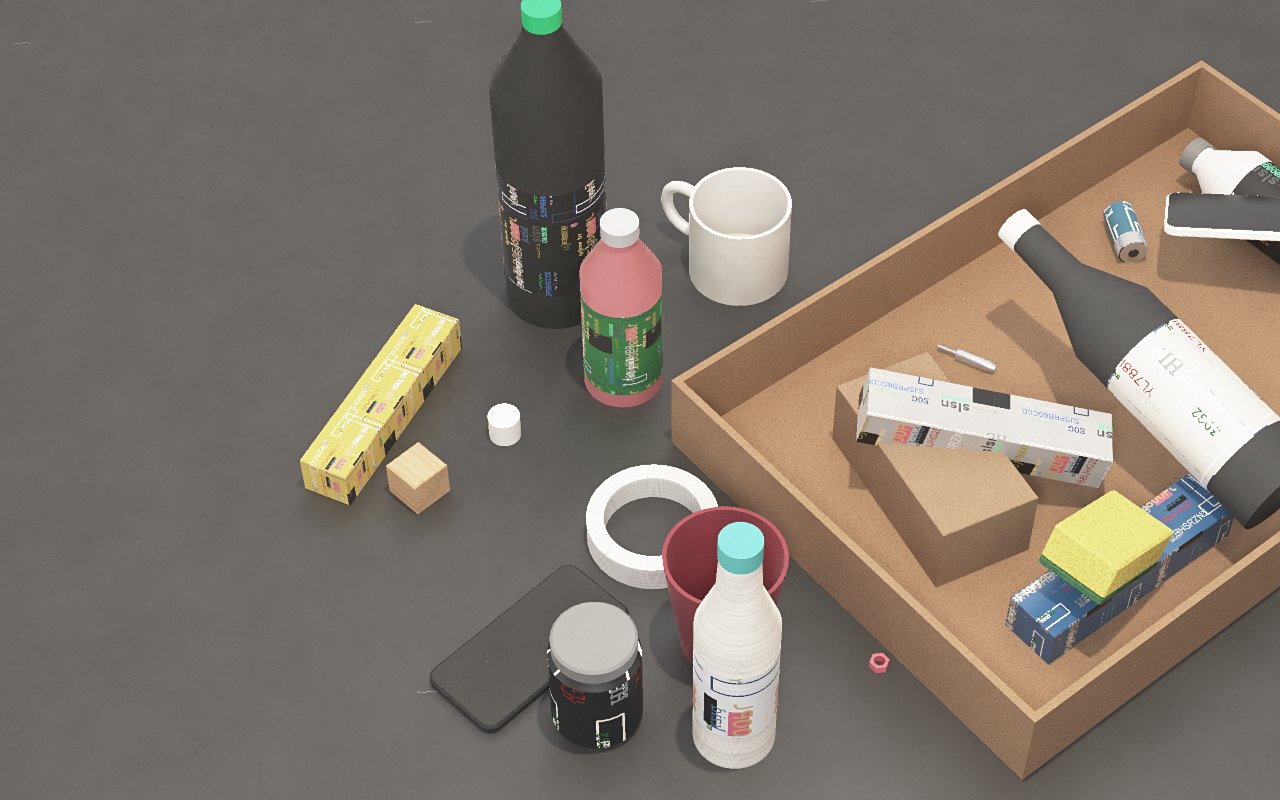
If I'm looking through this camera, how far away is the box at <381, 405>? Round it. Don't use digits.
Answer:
One hundred eighty centimetres
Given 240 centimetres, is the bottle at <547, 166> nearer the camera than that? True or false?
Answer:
True
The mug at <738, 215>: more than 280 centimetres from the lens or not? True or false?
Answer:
False
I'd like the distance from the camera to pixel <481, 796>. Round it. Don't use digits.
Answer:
One hundred sixty centimetres
